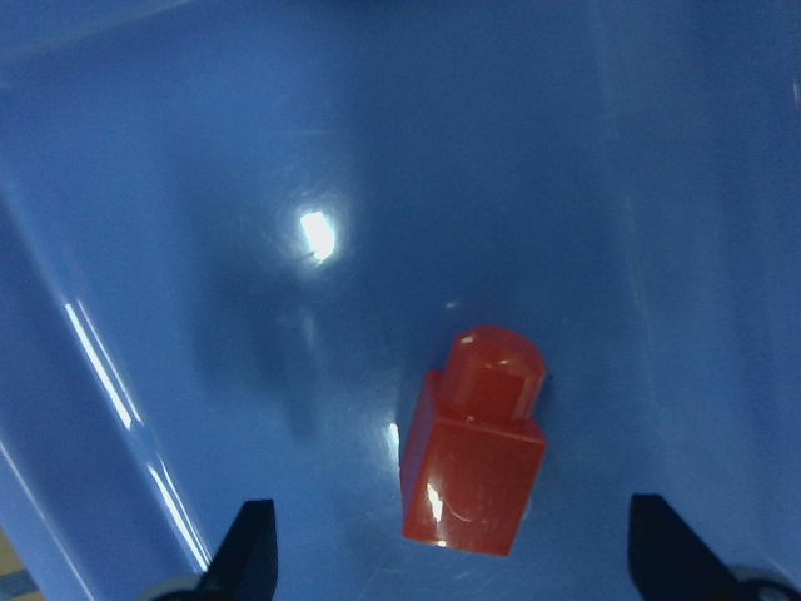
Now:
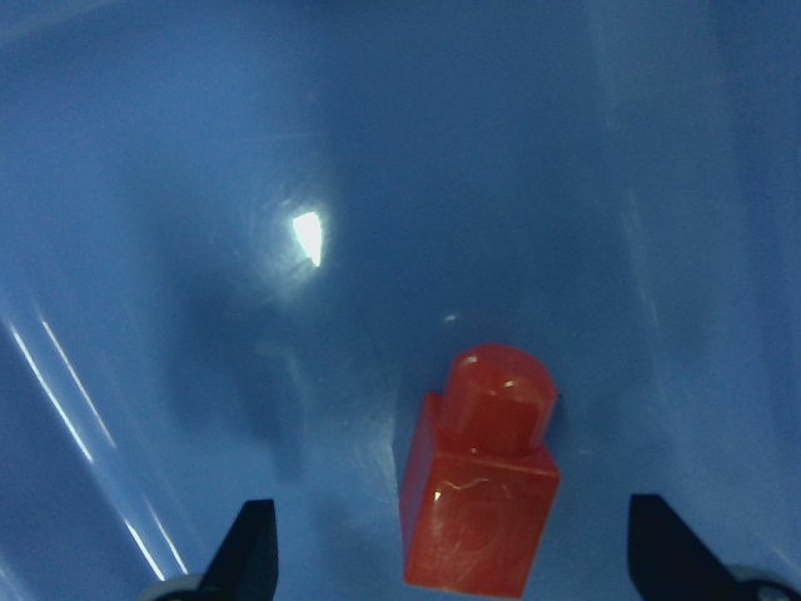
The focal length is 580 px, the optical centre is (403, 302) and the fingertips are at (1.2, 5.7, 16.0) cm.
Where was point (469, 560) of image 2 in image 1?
[462, 518]
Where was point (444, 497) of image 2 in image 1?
[442, 459]
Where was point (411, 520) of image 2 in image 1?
[411, 480]
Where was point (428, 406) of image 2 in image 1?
[429, 379]
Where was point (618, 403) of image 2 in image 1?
[603, 387]
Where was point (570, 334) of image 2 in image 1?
[561, 322]
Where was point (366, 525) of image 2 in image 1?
[369, 492]
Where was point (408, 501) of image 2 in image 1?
[409, 464]
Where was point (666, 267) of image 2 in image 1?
[652, 265]
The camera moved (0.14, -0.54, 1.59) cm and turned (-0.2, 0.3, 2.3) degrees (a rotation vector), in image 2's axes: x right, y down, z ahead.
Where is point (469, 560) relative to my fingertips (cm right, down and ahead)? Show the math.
Match in image 1: (462, 518)
Lens distortion: small
Corrected for the turn = (462, 518) rotated by (0.2, -0.3, -2.3) degrees = (467, 513)
Shift in y = 513 - 560 = -47 px
Pixels from centre = 513 - 302 = 211 px
Depth = (focal length · move down - pixels from centre · move ahead) / shift = (580 · (-0.54) - 211 · 1.59) / (-47) = (-313.2 - 335.49) / (-47) = -648.69 / (-47) = 13.8 cm
Right of the camera = (x - centre x) · depth / focal length = (469 - 403) · 13.8 / 580 = 1.6 cm
Down from the camera = (y - centre y) · depth / focal length = (560 - 302) · 13.8 / 580 = 6.1 cm
Offset = (right, down, depth) - fingertips = (1.6, 6.1, 13.8) - (1.2, 5.7, 16.0) = (0.4, 0.4, -2.2) cm
If I closed now, would that point be between the fingertips? yes
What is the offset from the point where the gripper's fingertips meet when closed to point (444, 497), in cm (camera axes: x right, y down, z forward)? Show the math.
Match in image 1: (442, 459)
Lens distortion: small
Corrected for the turn = (442, 459) rotated by (0.2, -0.3, -2.3) degrees = (445, 455)
Shift in y = 455 - 497 = -42 px
Pixels from centre = 455 - 302 = 153 px
Depth = (focal length · move down - pixels from centre · move ahead) / shift = (580 · (-0.54) - 153 · 1.59) / (-42) = (-313.2 - 243.27) / (-42) = -556.47 / (-42) = 13.2 cm
Right of the camera = (x - centre x) · depth / focal length = (444 - 403) · 13.2 / 580 = 0.9 cm
Down from the camera = (y - centre y) · depth / focal length = (497 - 302) · 13.2 / 580 = 4.4 cm
Offset = (right, down, depth) - fingertips = (0.9, 4.4, 13.2) - (1.2, 5.7, 16.0) = (-0.3, -1.3, -2.8) cm
If I closed now, would that point be between the fingertips? maybe
